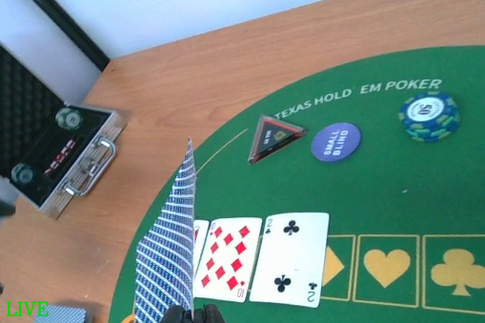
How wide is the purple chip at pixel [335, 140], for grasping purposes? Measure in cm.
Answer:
4.6 cm
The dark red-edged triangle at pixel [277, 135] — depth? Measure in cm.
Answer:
40.7 cm
